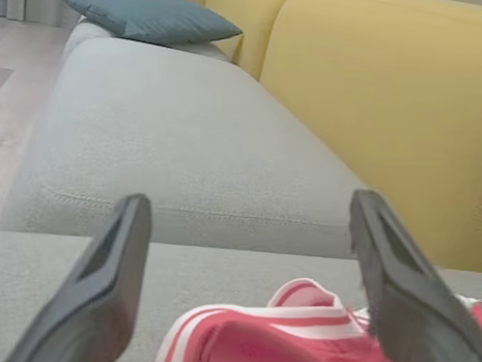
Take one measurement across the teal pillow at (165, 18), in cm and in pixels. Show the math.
Actual size: about 62.5 cm
Edges: (65, 3), (240, 30)
Size in pixels = sqrt((240 - 65)^2 + (30 - 3)^2) = 177 px
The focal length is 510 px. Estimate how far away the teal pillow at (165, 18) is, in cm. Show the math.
Distance from the camera = focal length * actual size / size in pixels = 510 * 62.5 / 177 = 180.1 cm
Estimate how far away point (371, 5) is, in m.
1.119
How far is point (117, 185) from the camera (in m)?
0.637
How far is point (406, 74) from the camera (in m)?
0.901
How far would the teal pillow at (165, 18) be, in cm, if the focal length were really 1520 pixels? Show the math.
Distance from the camera = focal length * actual size / size in pixels = 1520 * 62.5 / 177 = 536.7 cm
